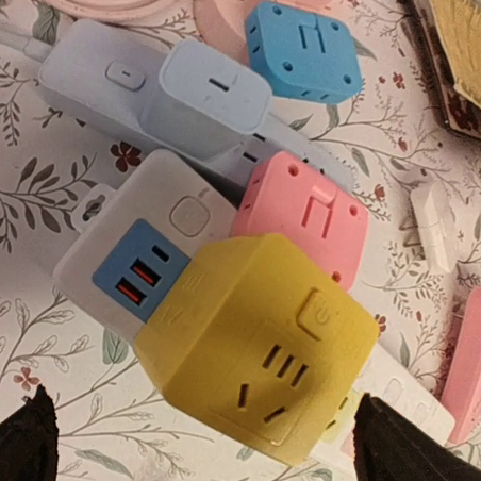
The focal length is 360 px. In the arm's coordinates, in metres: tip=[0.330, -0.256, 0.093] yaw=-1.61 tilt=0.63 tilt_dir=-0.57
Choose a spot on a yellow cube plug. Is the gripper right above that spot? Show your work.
Yellow cube plug: pixel (255, 346)
Where the gripper would land: (205, 421)
Offset right in the picture ≈ 0.014 m
Offset up in the picture ≈ 0.022 m
Picture right, in the arm's axes = (cos(yaw), sin(yaw)) = (cos(-1.61), sin(-1.61)) = (-0.039, -0.999)
Picture up, in the arm's axes = (-sin(yaw), cos(yaw)) = (0.999, -0.039)
Move = offset right * picture right + offset up * picture up = 0.014 * (-0.039, -0.999) + 0.022 * (0.999, -0.039) = (0.021, -0.015) m
Goal = tip + move = (0.330, -0.256) + (0.021, -0.015) = (0.351, -0.271) m
Length of the move = sqrt(0.021^2 + (-0.015)^2) = 0.026 m
Lined up (within 0.02 m)? 0.026 >= 0.02, so no
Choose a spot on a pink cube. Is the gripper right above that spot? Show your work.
Pink cube: pixel (291, 200)
Where the gripper would land: (205, 421)
Offset right in the picture ≈ 0.055 m
Offset up in the picture ≈ 0.074 m
Picture right, in the arm's axes = (cos(yaw), sin(yaw)) = (cos(-1.61), sin(-1.61)) = (-0.039, -0.999)
Picture up, in the arm's axes = (-sin(yaw), cos(yaw)) = (0.999, -0.039)
Move = offset right * picture right + offset up * picture up = 0.055 * (-0.039, -0.999) + 0.074 * (0.999, -0.039) = (0.072, -0.058) m
Goal = tip + move = (0.330, -0.256) + (0.072, -0.058) = (0.402, -0.314) m
Length of the move = sqrt(0.072^2 + (-0.058)^2) = 0.092 m
Lined up (within 0.02 m)? 0.092 >= 0.02, so no
